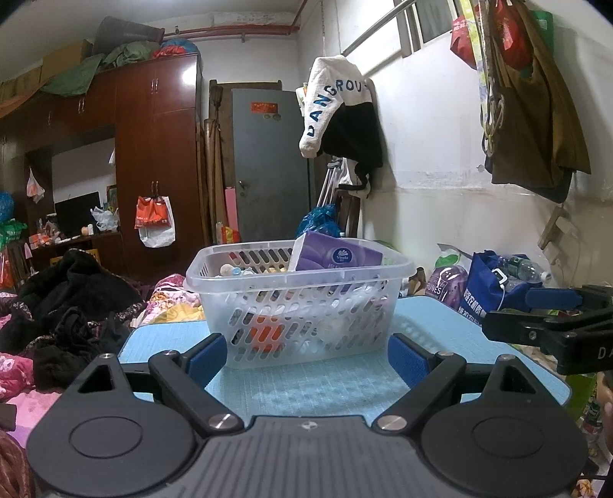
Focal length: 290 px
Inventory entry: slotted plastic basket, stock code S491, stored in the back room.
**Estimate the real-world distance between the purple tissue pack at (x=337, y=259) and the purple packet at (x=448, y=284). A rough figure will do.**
They're about 0.8 m apart.

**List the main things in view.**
In view are a table, a clear slotted basket holding a purple pack, wooden cabinets, a grey metal door, hanging jackets, bags, a pile of clothes and a black gripper.

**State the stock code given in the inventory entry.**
The stock code is S491.

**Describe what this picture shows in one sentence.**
A black gripper points toward a slotted plastic basket on a table in a cluttered room with tall cabinets, hanging clothes and piled fabric.

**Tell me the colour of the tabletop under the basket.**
The tabletop is light blue.

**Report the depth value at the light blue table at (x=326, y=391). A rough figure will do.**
About 0.3 m.

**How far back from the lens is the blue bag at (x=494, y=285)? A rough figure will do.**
It's roughly 0.7 m from the lens.

